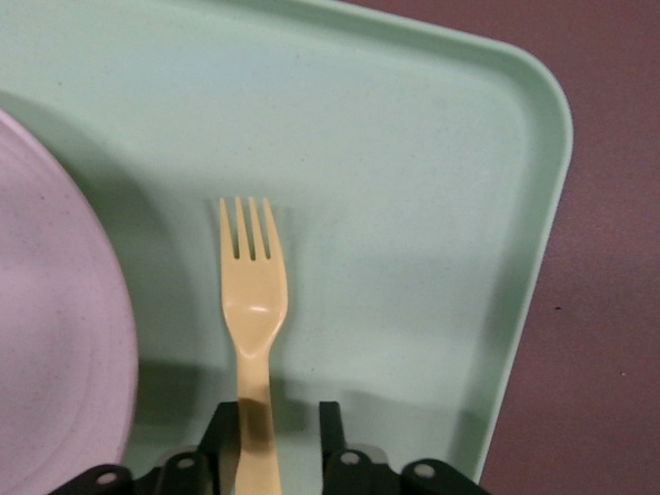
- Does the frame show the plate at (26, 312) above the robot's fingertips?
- yes
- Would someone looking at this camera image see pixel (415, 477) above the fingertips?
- no
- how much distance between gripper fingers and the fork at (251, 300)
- approx. 4.9cm
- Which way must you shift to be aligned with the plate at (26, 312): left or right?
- left
